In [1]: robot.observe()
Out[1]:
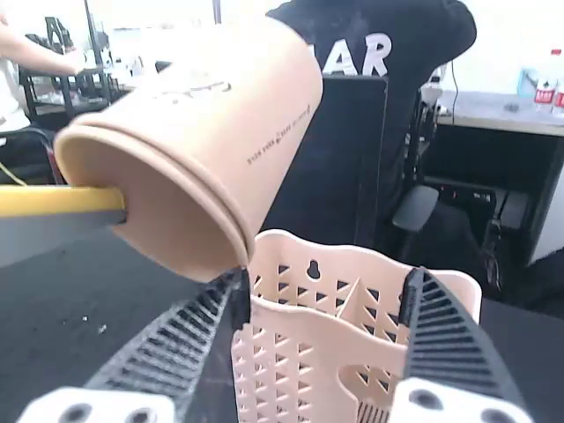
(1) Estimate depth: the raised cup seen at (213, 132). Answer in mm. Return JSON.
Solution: {"result_mm": 138}
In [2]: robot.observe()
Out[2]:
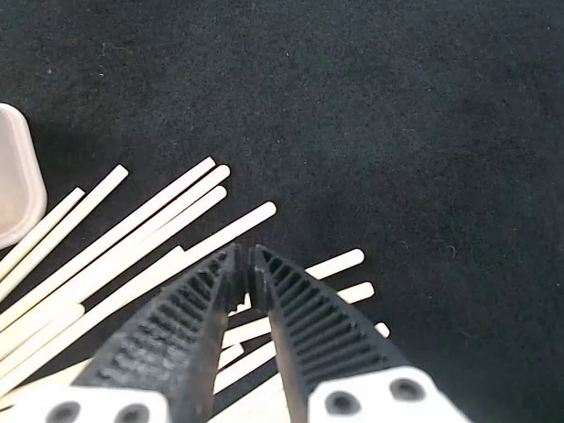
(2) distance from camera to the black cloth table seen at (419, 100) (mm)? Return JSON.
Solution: {"result_mm": 185}
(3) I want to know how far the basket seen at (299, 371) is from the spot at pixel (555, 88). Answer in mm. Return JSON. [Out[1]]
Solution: {"result_mm": 1509}
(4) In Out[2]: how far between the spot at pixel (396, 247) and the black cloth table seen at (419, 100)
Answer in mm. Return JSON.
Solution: {"result_mm": 67}
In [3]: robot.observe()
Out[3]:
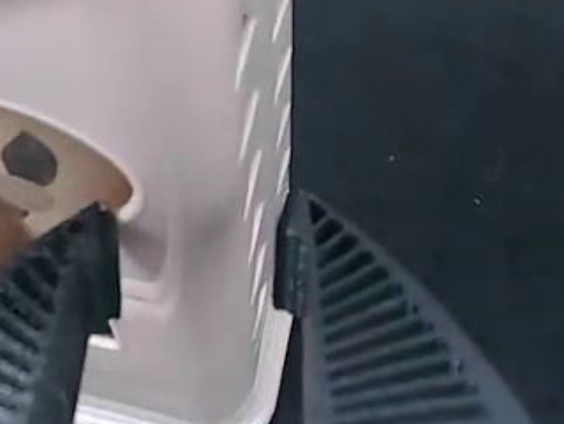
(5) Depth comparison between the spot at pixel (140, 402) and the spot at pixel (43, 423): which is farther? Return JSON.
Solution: {"result": "spot at pixel (140, 402)"}
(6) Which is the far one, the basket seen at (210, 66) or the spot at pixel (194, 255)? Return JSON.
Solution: {"result": "spot at pixel (194, 255)"}
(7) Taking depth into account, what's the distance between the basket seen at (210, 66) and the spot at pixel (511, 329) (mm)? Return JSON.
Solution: {"result_mm": 144}
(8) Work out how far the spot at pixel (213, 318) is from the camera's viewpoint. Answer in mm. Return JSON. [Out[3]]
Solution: {"result_mm": 161}
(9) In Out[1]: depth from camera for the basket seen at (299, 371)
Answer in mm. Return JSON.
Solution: {"result_mm": 254}
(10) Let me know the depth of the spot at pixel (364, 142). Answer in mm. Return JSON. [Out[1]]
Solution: {"result_mm": 685}
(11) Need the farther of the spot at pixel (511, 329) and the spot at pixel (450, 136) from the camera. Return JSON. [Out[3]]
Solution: {"result": "spot at pixel (450, 136)"}
